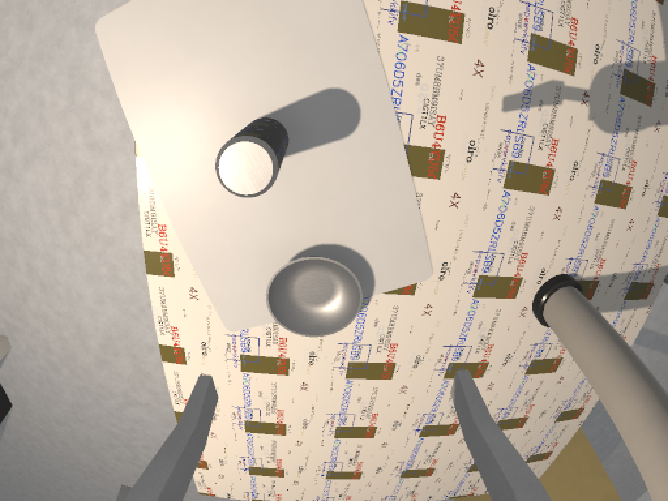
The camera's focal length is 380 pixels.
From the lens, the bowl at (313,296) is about 51 cm away.
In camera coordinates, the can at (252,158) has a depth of 30 cm.
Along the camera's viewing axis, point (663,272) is 54 cm out.
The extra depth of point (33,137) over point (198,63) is 66 cm.
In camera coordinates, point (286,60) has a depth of 38 cm.
